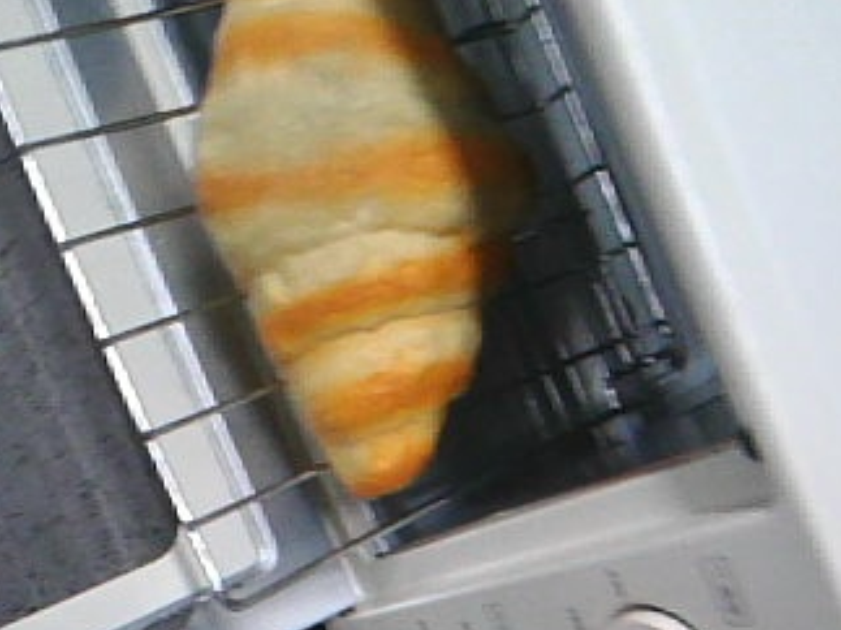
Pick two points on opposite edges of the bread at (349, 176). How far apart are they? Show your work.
Physical size ≈ 6.6 cm
Edge pixels: (220, 244), (485, 106)
Apparent size = √((485 - 220)² + (244 - 106)²) = 299 px
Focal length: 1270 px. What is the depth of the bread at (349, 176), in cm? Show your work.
Distance from the camera = focal length × physical size / apparent size = 1270 × 6.6 / 299 = 28.0 cm
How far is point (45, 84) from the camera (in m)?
0.317
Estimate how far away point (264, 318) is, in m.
0.283
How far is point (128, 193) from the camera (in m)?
0.322
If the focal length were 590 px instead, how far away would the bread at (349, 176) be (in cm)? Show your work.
Distance from the camera = focal length × physical size / apparent size = 590 × 6.6 / 299 = 13.0 cm
